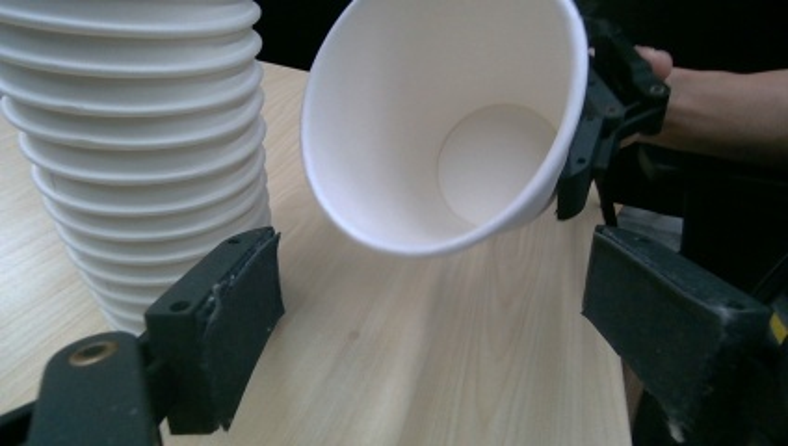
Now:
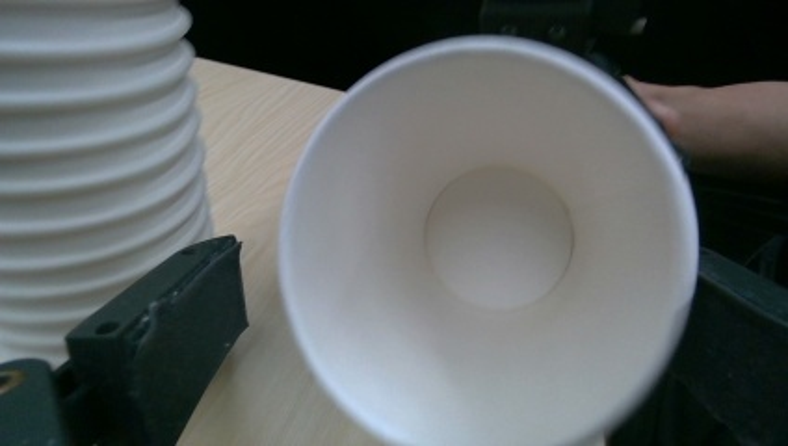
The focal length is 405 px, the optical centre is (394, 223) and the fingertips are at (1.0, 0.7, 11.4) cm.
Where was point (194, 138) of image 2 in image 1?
[257, 115]
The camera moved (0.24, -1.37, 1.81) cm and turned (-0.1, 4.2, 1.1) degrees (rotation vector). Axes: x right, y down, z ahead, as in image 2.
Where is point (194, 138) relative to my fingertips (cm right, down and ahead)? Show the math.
Same point in image 1: (257, 115)
Lens distortion: small
With the camera's turn undone = (257, 115) rotated by (0.1, -4.2, -1.1) degrees = (221, 114)
Shift in x = 221 - 194 = 27 px
Pixels from centre = 221 - 394 = -173 px
Depth = (focal length · move right - pixels from centre · move ahead) / shift = (405 · 0.24 - (-173) · 1.81) / 27 = (97.2 - (-313.13)) / 27 = 410.33 / 27 = 15.2 cm
Right of the camera = (x - centre x) · depth / focal length = (194 - 394) · 15.2 / 405 = -7.5 cm
Down from the camera = (y - centre y) · depth / focal length = (138 - 223) · 15.2 / 405 = -3.2 cm
Offset = (right, down, depth) - fingertips = (-7.5, -3.2, 15.2) - (1.0, 0.7, 11.4) = (-8.5, -3.9, 3.8) cm
Between the fingers? no
